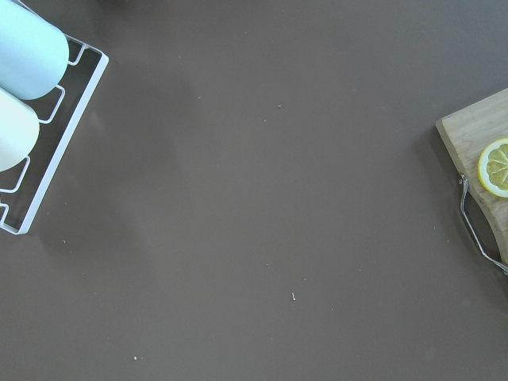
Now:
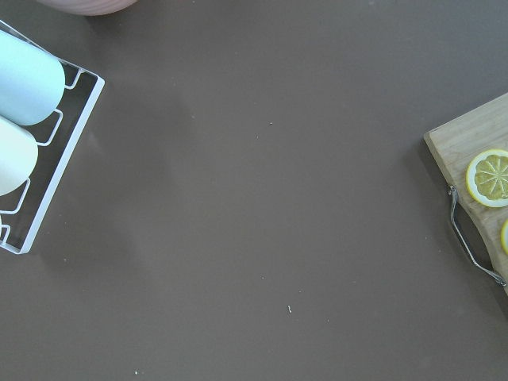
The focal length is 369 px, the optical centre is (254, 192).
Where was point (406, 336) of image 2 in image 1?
[411, 326]
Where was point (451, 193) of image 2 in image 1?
[461, 182]
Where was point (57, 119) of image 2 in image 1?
[59, 96]
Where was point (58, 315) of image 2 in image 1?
[56, 297]
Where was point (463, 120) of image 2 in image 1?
[476, 107]
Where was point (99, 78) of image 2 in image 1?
[103, 55]
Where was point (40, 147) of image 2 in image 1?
[41, 124]
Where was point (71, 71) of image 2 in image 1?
[75, 47]
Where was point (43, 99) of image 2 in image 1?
[45, 72]
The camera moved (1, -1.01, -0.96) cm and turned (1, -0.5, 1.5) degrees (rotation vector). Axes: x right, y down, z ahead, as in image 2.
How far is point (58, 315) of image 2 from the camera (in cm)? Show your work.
In image 1: (56, 297)
Lens distortion: small
With the camera's turn undone = (56, 297) rotated by (-1, 0.5, -1.5) degrees = (62, 309)
Parallax in y = 309 - 315 = -6 px, too small to triangulate
Depth by eye ≈ 42.6 cm
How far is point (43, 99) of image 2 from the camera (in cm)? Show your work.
In image 1: (45, 72)
Lens distortion: small
With the camera's turn undone = (45, 72) rotated by (-1, 0.5, -1.5) degrees = (47, 85)
Parallax in y = 85 - 99 = -14 px
Pixels from centre = 85 - 192 = -107 px
Depth = (focal length · move down - pixels from centre · move ahead) / parallax = (369 · (-1.01) - (-107) · (-0.96)) / (-14) = (-372.69 - 102.72) / (-14) = -475.41 / (-14) = 34.0 cm
